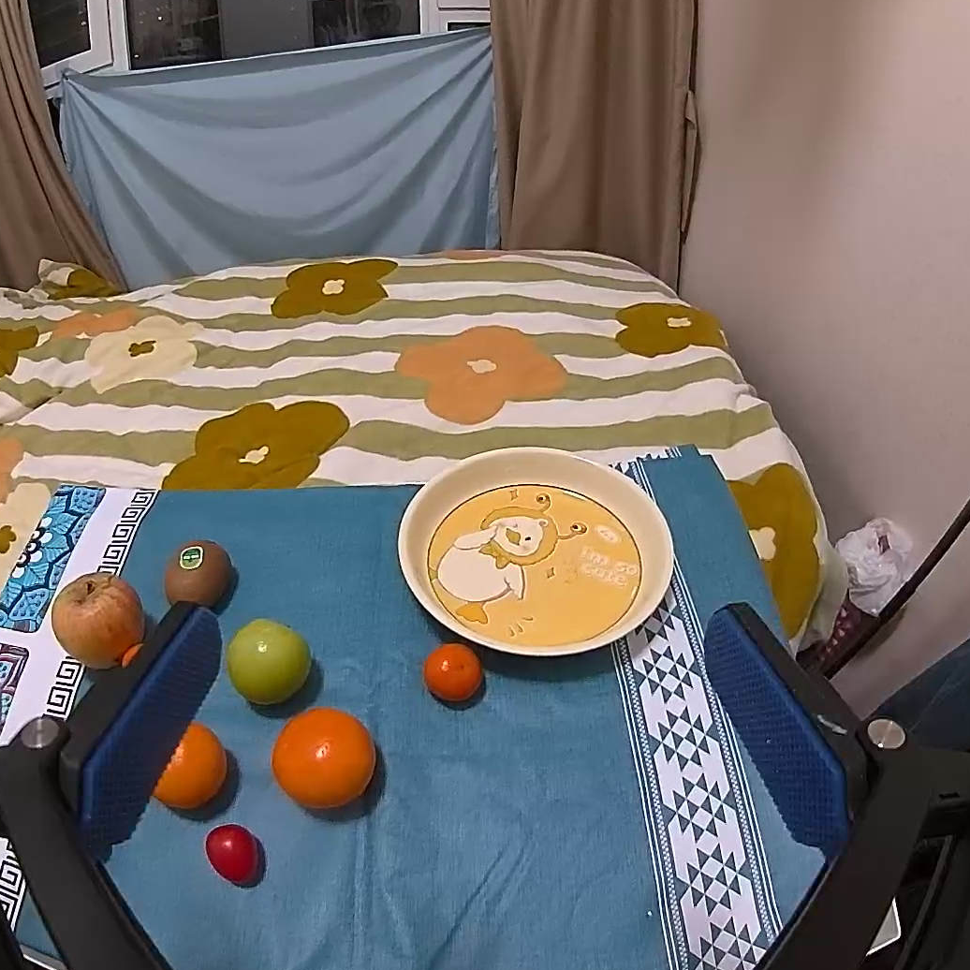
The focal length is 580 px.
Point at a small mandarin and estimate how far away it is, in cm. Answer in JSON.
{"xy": [454, 671], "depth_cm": 33.5}
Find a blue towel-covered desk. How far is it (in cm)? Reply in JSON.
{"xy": [506, 885], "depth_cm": 25.0}
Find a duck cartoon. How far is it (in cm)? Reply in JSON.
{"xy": [483, 567], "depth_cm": 42.9}
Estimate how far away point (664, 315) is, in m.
1.12
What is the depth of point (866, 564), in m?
0.72
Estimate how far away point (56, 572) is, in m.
0.42
